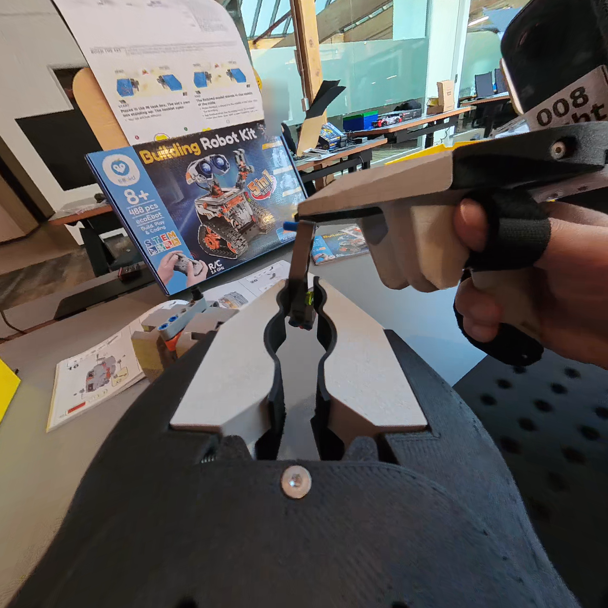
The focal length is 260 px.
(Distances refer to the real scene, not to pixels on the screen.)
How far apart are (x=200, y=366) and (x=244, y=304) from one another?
29.7 centimetres

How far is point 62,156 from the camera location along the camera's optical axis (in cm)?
127.1

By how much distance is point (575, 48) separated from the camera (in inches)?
4.91

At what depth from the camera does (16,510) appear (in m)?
0.200

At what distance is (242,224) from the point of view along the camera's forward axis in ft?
1.497

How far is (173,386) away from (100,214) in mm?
1768

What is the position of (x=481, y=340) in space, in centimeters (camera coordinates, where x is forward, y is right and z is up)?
(14.3, 10.0, -2.0)

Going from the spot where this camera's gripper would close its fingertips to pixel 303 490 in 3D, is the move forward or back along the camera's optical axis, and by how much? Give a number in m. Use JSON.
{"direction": "back", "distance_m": 0.101}

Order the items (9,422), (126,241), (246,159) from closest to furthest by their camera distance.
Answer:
1. (9,422)
2. (246,159)
3. (126,241)

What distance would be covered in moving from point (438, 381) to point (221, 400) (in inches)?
2.46

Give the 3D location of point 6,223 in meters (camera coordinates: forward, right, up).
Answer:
(4.333, -5.048, 1.364)

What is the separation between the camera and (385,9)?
4.197 meters

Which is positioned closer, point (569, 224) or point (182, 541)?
point (182, 541)

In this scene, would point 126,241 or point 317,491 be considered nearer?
point 317,491

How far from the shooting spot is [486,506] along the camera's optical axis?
50mm

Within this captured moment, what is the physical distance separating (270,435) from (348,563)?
182mm

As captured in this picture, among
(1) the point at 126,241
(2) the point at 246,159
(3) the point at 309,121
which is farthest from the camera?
(1) the point at 126,241

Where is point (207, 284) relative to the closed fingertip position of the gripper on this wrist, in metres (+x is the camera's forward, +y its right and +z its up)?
(0.312, -0.176, 0.021)

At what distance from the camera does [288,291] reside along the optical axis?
125mm

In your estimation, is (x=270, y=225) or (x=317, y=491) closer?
(x=317, y=491)

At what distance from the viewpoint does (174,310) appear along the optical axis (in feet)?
0.572

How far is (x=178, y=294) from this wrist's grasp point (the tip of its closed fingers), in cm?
37.1

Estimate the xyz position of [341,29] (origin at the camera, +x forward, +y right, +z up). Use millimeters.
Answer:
(3989, 587, 4291)

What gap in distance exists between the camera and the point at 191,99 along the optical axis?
1.572ft

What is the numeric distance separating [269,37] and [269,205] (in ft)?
15.058

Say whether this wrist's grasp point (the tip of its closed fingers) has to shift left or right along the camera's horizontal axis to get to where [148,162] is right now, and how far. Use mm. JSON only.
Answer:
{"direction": "left", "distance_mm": 237}

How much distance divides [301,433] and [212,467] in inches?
6.90
